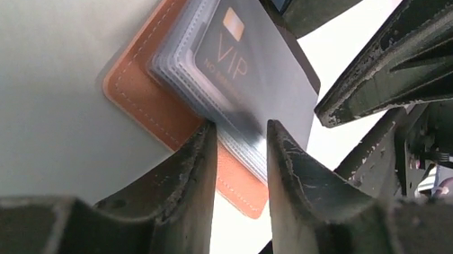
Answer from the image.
the card holder at pixel 148,101 left or right of hand:
left
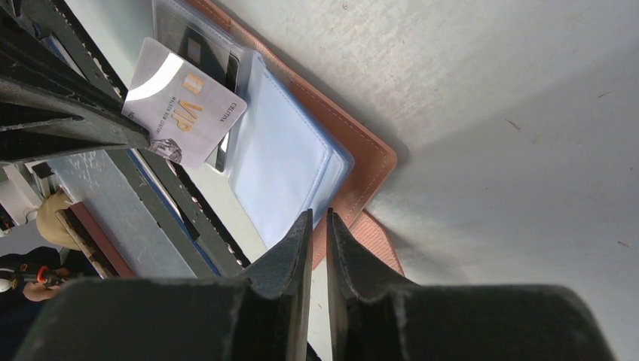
the pale credit card left or right of hand:
left
